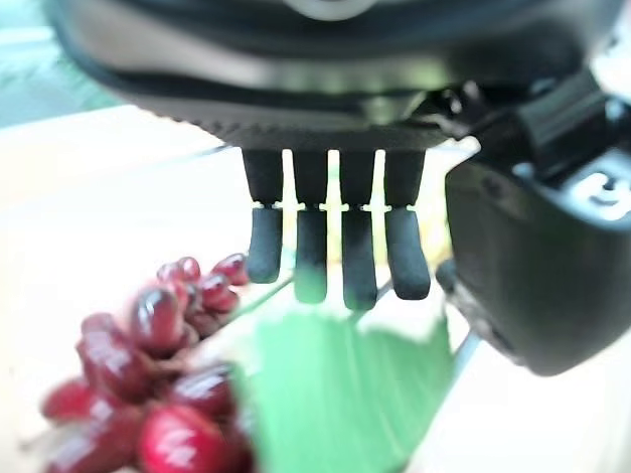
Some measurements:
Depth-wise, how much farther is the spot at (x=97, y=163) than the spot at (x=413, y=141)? 0.251 m
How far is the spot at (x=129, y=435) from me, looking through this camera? 0.137 m
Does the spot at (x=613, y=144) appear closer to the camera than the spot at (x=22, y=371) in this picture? yes
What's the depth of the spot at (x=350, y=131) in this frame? 0.070 m
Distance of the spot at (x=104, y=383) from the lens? 0.150 m
